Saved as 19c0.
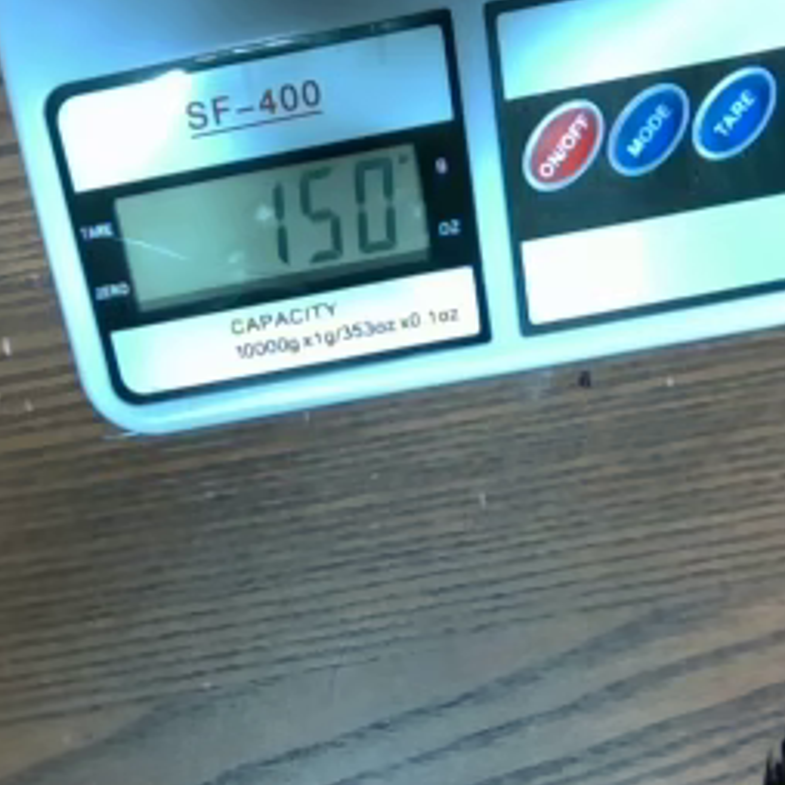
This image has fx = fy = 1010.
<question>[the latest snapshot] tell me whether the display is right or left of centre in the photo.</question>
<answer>left</answer>
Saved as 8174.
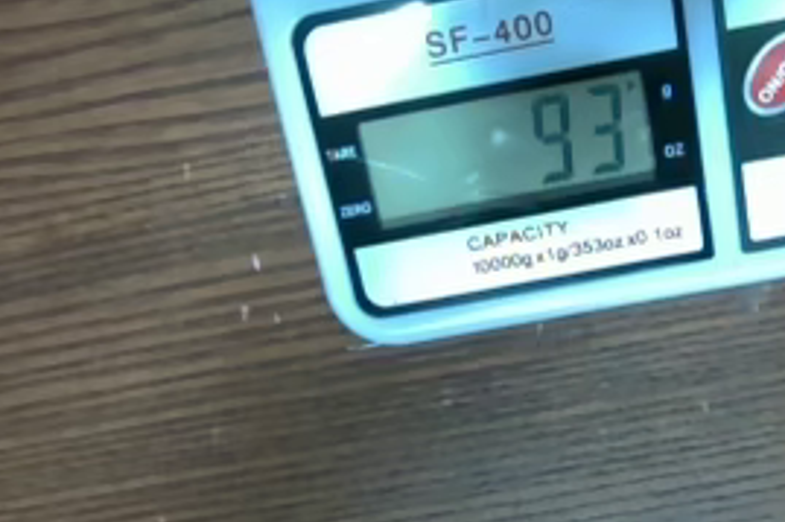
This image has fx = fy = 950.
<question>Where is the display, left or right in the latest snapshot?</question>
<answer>right</answer>
